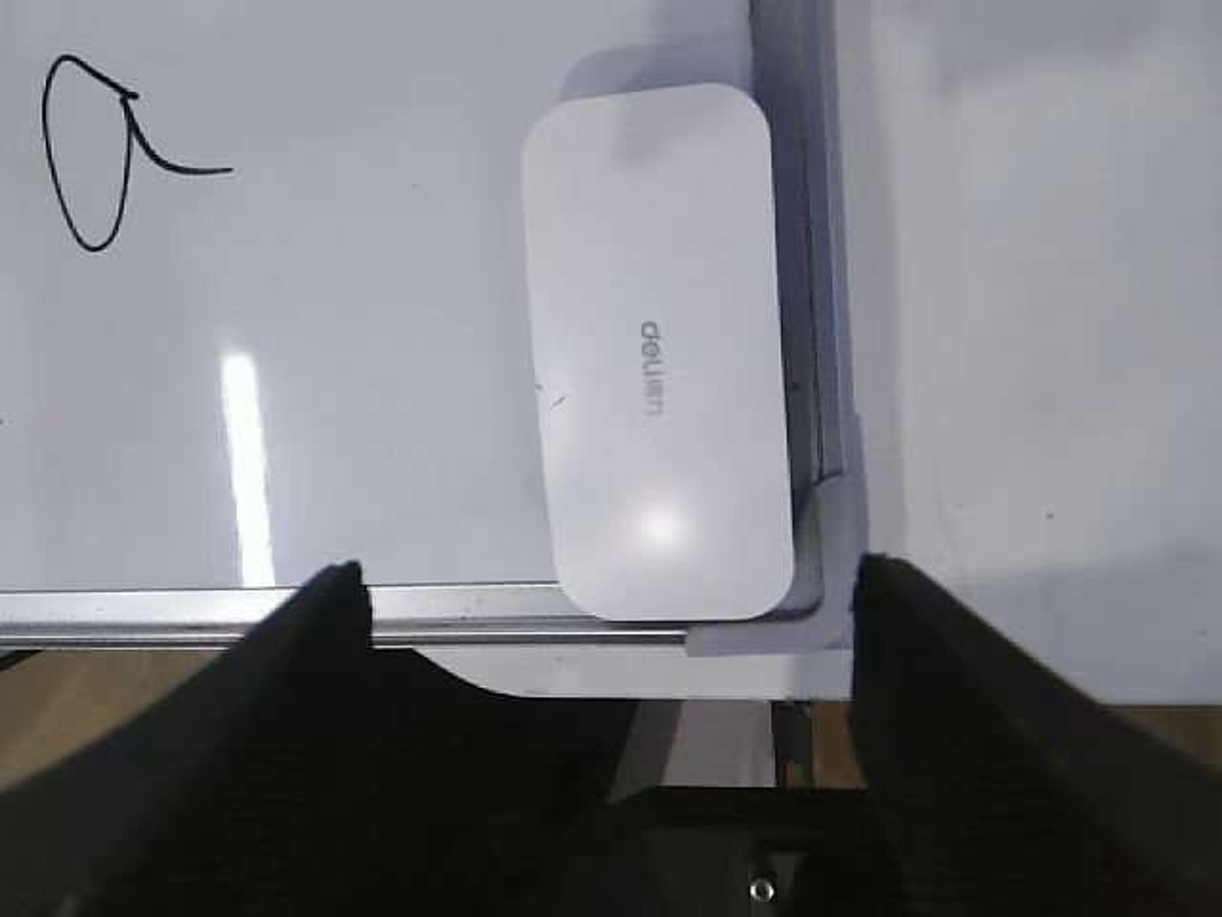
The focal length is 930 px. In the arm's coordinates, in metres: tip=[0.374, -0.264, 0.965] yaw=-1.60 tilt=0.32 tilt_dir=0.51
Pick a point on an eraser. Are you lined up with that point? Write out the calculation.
Eraser: pixel (657, 346)
Where the gripper would land: (670, 461)
Gap right in the image: about -0.004 m
Gap up in the image: about 0.028 m
Image right, in the arm's axes = (cos(yaw), sin(yaw)) = (cos(-1.60), sin(-1.60)) = (-0.029, -1.000)
Image up, in the arm's axes = (-sin(yaw), cos(yaw)) = (1.000, -0.029)
Move = gap right * image right + gap up * image up = -0.004 * (-0.029, -1.000) + 0.028 * (1.000, -0.029) = (0.028, 0.003) m
Goal = tip + move = (0.374, -0.264) + (0.028, 0.003) = (0.402, -0.261) m
Distance to move = sqrt(0.028^2 + 0.003^2) = 0.028 m
Lined up (within 0.02 m)? 0.028 >= 0.02, so no
